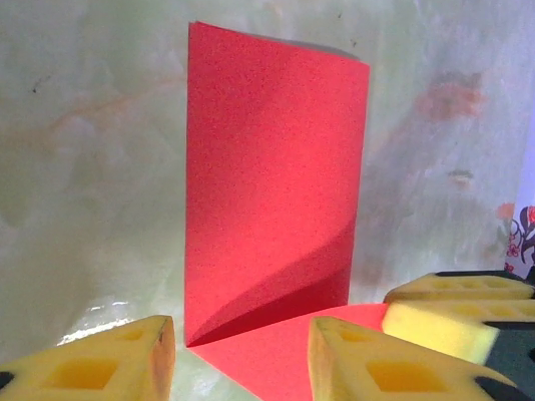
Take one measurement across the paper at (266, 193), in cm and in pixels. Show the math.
True span ≈ 13.1 cm
Opposite edges: (249, 388), (280, 42)
Apparent span = √((280 - 249)² + (388 - 42)²) = 347 px
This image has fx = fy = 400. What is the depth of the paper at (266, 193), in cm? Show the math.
Distance = focal length · true span / apparent span = 400 · 13.1 / 347 = 15.1 cm
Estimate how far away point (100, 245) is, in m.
0.099
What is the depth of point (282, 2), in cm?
13.6
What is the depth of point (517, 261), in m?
0.611
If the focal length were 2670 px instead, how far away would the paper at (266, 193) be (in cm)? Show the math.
Distance = focal length · true span / apparent span = 2670 · 13.1 / 347 = 100.8 cm
